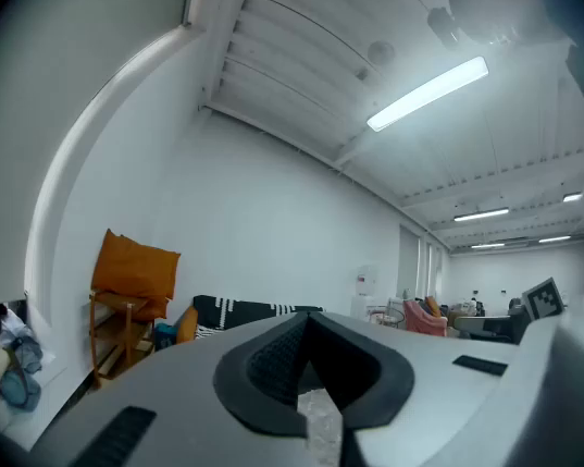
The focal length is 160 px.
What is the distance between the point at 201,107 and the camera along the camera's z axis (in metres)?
1.54

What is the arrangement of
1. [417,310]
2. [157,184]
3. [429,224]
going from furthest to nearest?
[429,224] > [417,310] > [157,184]

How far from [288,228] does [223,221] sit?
2.419ft

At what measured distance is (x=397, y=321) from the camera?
208.9 cm

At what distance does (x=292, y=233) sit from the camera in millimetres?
1966

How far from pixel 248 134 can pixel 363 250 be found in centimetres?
236.2

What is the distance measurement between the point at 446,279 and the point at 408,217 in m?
2.92

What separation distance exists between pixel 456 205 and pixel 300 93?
11.448 ft

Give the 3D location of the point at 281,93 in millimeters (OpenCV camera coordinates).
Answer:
(-145, -1519, 1466)

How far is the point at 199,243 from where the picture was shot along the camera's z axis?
4.982 ft

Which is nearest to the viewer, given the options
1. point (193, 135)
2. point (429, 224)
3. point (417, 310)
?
point (193, 135)

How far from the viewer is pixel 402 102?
969 millimetres

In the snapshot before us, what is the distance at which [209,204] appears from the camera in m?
1.60

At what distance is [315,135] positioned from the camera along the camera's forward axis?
1975 mm

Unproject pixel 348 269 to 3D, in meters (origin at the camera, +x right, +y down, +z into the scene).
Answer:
(0.819, 0.528, 2.278)

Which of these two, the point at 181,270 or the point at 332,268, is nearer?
the point at 181,270

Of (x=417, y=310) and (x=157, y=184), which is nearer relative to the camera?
(x=157, y=184)

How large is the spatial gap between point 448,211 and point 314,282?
3.40m

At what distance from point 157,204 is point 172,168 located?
402 millimetres

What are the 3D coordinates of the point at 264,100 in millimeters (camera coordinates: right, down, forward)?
(-340, -1532, 1597)

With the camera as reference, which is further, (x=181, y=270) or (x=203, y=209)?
(x=203, y=209)

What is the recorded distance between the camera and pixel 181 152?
1507 mm

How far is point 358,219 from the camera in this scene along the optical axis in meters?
2.50
